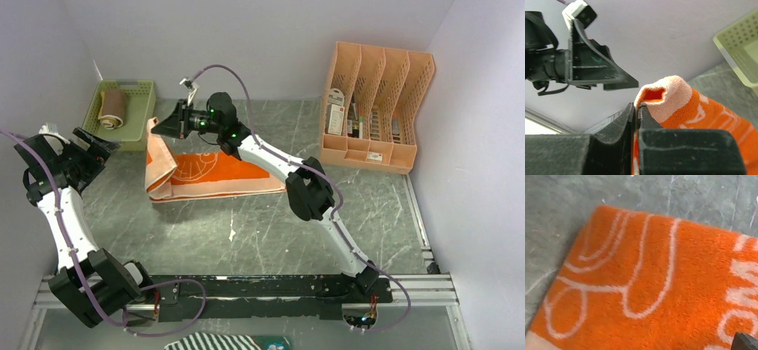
1. Find the depth of the towel at 681,314. A rough figure will do.
26cm
2. Which sits in front relative to the camera, the point at 638,280 or the point at 663,179?
the point at 638,280
3. Depth to the point at 686,211, please. A rough figure will do.
50cm
4. Tell me the distance from the camera to the point at 632,225. A rough figure will do.
32cm
5. I'm checking: the point at 611,188 further than 81cm from the camera? True or false?
false
